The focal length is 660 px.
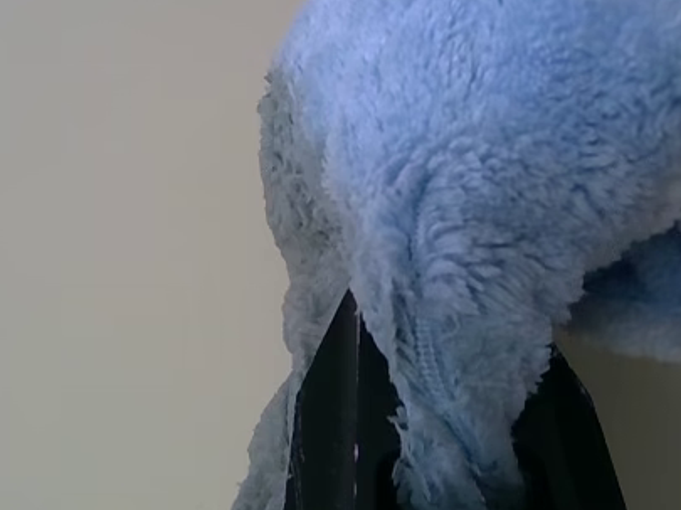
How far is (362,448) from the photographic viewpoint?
0.08 meters

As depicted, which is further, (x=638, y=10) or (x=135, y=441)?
(x=135, y=441)

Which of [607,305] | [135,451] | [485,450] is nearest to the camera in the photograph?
[485,450]

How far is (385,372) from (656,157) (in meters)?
0.04

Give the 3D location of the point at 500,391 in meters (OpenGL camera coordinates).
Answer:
(0.019, -0.017, -0.080)

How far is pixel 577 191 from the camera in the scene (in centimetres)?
8.2

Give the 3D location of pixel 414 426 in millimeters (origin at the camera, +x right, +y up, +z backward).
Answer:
(9, -21, -80)

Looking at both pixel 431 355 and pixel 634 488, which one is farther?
pixel 634 488

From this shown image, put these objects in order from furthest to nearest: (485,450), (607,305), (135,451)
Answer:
(135,451)
(607,305)
(485,450)

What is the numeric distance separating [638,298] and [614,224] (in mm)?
32

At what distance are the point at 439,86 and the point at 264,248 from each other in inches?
4.07

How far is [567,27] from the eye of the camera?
8.5 centimetres

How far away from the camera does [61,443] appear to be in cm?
18.4

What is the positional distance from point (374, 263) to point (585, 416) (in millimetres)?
34

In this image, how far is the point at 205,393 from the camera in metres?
0.17

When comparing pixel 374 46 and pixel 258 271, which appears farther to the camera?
pixel 258 271

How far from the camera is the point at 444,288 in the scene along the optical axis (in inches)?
3.15

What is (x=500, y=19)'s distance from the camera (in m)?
0.09

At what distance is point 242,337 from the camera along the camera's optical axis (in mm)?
176

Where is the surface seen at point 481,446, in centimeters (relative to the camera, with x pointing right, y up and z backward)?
(1.7, -2.3, -7.8)

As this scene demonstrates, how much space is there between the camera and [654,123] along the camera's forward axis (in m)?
0.08

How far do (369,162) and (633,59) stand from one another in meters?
0.04
